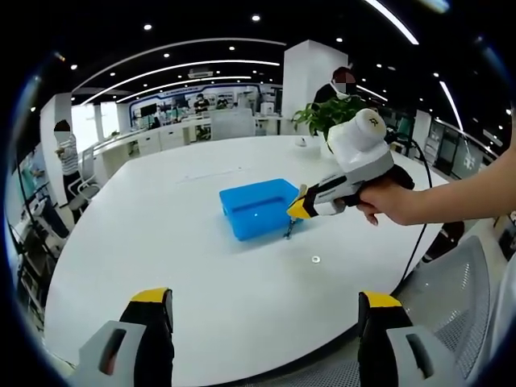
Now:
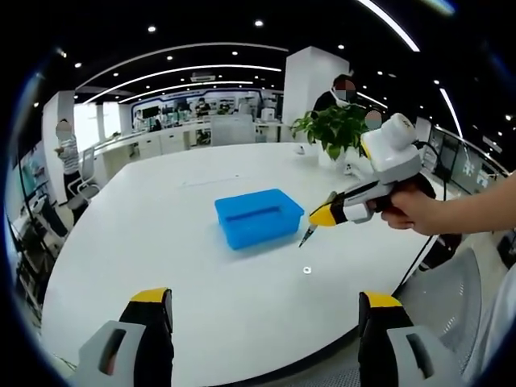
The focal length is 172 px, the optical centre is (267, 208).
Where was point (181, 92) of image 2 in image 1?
[178, 89]
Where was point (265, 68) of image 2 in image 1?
[263, 62]
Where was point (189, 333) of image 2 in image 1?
[195, 329]
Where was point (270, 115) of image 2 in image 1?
[269, 109]
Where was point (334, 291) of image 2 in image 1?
[344, 280]
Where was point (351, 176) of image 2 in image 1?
hidden
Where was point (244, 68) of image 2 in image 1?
[242, 63]
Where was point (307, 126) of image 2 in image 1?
[308, 118]
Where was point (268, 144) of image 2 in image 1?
[268, 137]
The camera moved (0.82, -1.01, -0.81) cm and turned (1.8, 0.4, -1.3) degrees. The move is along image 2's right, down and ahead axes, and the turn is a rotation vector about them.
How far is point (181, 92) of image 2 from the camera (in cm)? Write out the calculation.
In image 1: (178, 89)
Lens distortion: too large to triangulate
Estimated depth: about 387.1 cm
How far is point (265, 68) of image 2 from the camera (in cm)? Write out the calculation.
In image 1: (263, 62)
Lens distortion: too large to triangulate
Estimated depth: about 348.5 cm
